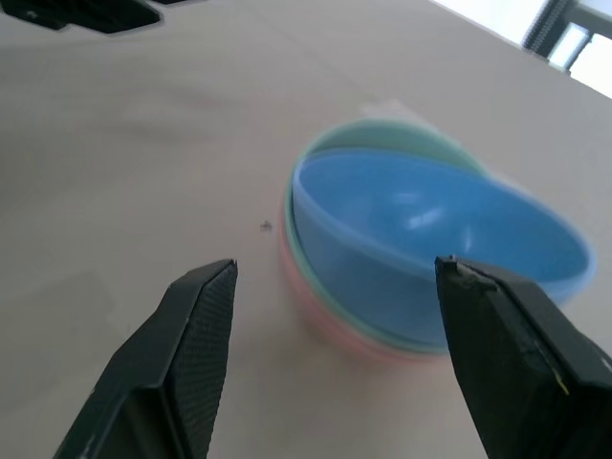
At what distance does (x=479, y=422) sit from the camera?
0.244ft

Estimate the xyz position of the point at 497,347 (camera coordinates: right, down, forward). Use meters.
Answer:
(0.036, 0.021, 0.068)

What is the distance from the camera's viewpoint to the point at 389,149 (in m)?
0.250

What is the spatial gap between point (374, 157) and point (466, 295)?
0.142 metres

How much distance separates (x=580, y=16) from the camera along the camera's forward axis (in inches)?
32.69

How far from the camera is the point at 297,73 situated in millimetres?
411

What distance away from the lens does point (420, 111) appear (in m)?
0.415

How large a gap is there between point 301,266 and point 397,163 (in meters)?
0.088

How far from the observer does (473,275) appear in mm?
82

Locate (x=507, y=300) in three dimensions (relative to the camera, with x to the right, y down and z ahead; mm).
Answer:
(39, 14, 71)

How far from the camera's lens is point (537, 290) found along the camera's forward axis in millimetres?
71

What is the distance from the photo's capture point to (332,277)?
160 mm

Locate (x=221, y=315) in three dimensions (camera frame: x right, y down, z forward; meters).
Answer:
(-0.018, 0.020, 0.086)

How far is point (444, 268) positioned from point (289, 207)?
0.097m

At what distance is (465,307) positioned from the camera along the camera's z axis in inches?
3.23
